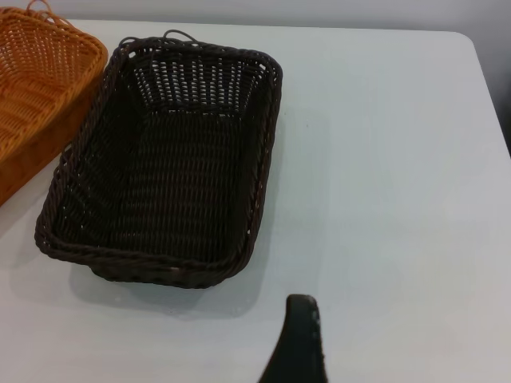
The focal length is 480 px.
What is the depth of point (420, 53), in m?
0.73
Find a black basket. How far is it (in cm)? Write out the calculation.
Location: (167, 167)
Edge pixels: (133, 282), (196, 41)
Size in pixels = √((196 − 133)² + (282 − 41)²) = 249 px
Real size ≈ 29.7 cm
Distance from the camera = focal length × real size / size in pixels = 480 × 29.7 / 249 = 57.3 cm
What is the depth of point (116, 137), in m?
0.58
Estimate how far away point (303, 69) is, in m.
0.71
